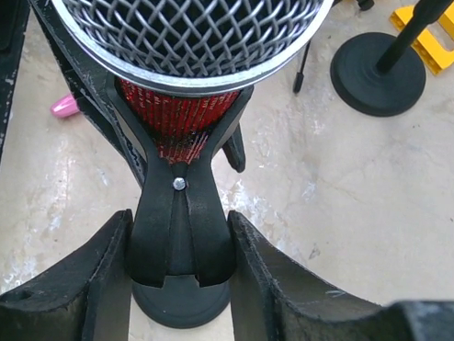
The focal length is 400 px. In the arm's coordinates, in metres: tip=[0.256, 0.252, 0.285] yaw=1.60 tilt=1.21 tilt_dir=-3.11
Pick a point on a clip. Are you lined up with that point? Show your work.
Clip: pixel (175, 213)
Spot straight below the gripper: (181, 302)
Offset right in the image ≈ -0.002 m
Offset up in the image ≈ 0.004 m
Image right, in the arm's axes = (cos(yaw), sin(yaw)) = (cos(1.60), sin(1.60)) = (-0.029, 1.000)
Image up, in the arm's axes = (-sin(yaw), cos(yaw)) = (-1.000, -0.029)
Move = offset right * image right + offset up * image up = -0.002 * (-0.029, 1.000) + 0.004 * (-1.000, -0.029) = (-0.004, -0.002) m
Goal = tip + move = (0.256, 0.252) + (-0.004, -0.002) = (0.252, 0.250) m
Length of the move = sqrt((-0.004)^2 + (-0.002)^2) = 0.004 m
Lined up (within 0.02 m)? 0.004 < 0.02, so yes
